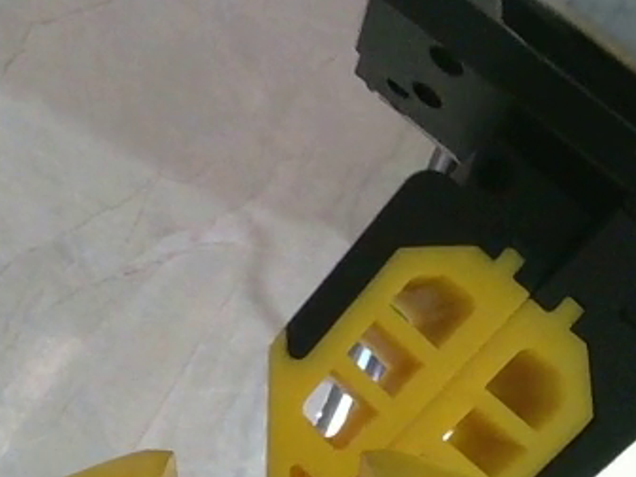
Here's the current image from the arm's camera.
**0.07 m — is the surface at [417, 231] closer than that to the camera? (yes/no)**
no

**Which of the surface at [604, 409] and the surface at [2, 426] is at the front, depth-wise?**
the surface at [604, 409]

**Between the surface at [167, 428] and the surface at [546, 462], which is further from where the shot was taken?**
the surface at [167, 428]

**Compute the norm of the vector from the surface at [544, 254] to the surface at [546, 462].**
approximately 0.032 m

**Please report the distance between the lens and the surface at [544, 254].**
approximately 0.119 m

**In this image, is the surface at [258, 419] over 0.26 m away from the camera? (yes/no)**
yes

